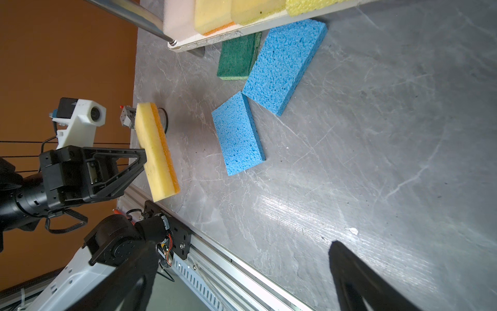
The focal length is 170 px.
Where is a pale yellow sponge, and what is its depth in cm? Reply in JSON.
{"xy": [247, 11], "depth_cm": 20.4}
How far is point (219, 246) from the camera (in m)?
0.35
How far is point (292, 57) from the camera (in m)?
0.24
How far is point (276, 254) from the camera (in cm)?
27.7
